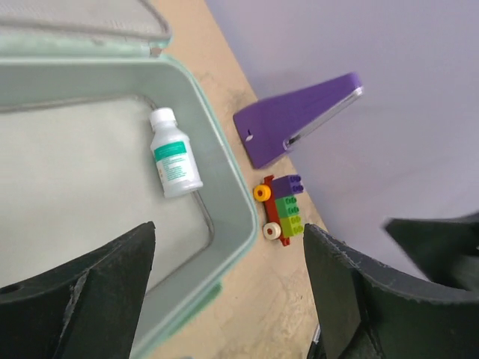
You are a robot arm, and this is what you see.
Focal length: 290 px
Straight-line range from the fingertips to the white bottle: 0.20 meters.
